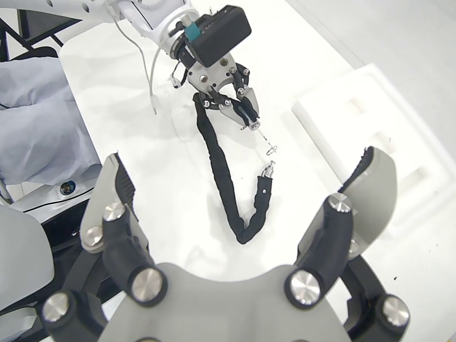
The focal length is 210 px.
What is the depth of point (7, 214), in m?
0.328
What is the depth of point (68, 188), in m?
0.629
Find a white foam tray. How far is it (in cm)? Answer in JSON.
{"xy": [358, 111], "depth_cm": 42.4}
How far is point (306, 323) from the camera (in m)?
0.051
